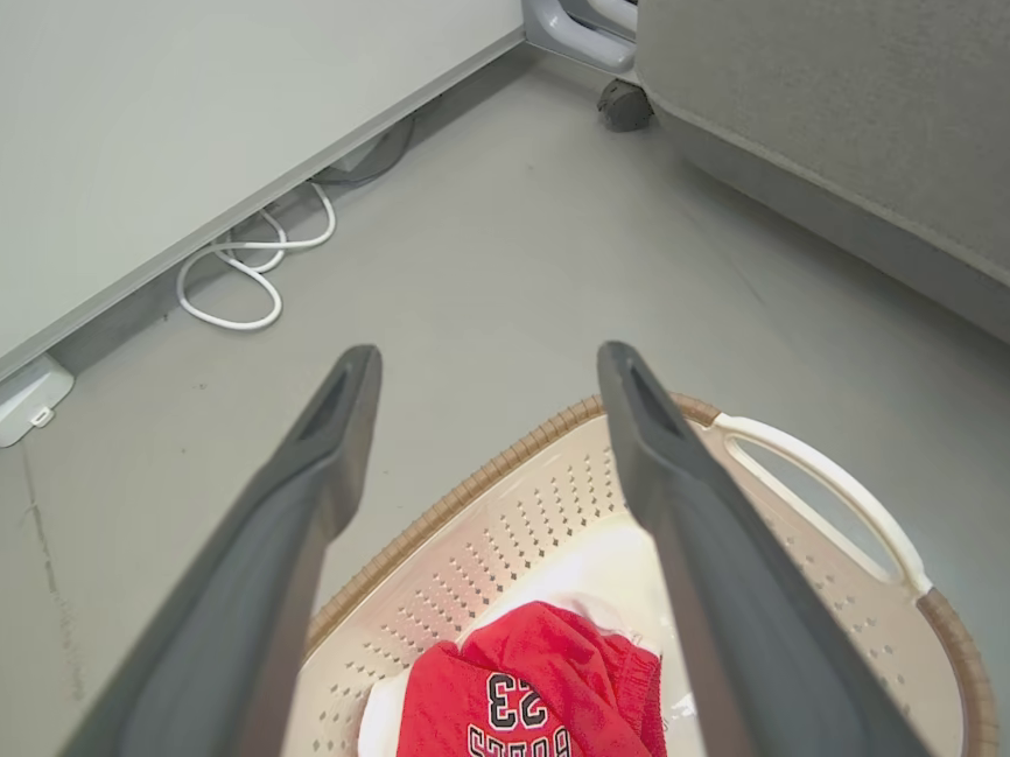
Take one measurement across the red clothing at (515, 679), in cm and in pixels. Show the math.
True span: about 14.7 cm
Opposite edges: (408, 679), (658, 679)
Span in the image = 658 - 408 = 250 px
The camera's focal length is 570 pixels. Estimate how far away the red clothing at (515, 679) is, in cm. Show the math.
Depth = focal length * true span / span in the image = 570 * 14.7 / 250 = 33.5 cm
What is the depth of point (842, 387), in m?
0.46
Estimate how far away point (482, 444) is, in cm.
47.9
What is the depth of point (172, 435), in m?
0.53
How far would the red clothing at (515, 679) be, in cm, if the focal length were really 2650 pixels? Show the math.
Depth = focal length * true span / span in the image = 2650 * 14.7 / 250 = 155.8 cm
